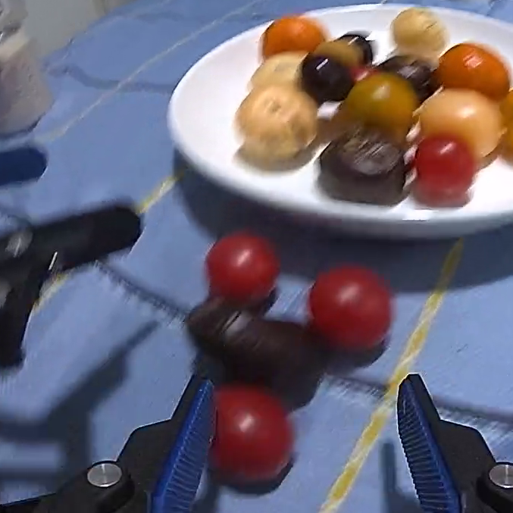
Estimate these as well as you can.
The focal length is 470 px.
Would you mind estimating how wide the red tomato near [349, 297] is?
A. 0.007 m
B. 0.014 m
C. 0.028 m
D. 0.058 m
C
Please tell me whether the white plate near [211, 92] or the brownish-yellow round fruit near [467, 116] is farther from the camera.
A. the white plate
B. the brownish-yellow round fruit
A
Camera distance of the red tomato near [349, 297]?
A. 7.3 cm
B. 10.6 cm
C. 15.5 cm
C
